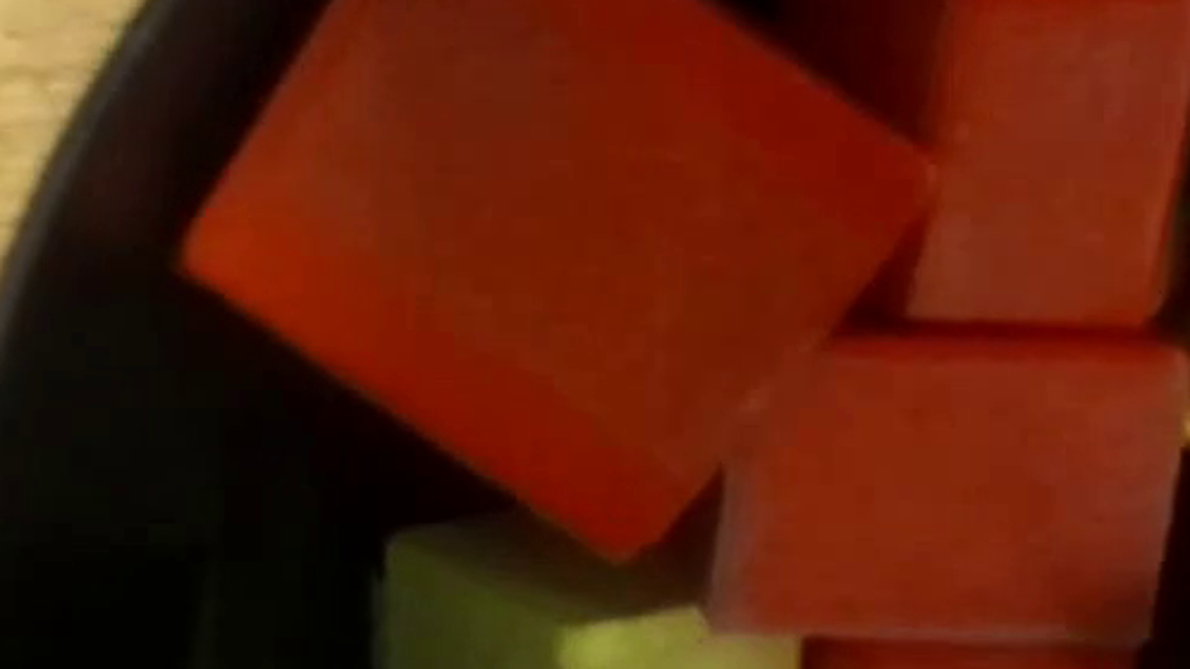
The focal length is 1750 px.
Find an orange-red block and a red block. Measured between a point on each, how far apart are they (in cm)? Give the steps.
Orange-red block: pixel (945, 510), depth ≈ 14.7 cm
Red block: pixel (562, 211), depth ≈ 13.4 cm
Difference across the image ≈ 4.1 cm
Depth difference = 14.7 - 13.4 = 1.3 cm
Distance = √(difference across the image² + depth difference²) = √(4.1² + 1.3²) = 4.3 cm
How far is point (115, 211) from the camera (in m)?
0.127
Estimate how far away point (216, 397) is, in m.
0.158
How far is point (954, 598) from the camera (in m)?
0.149
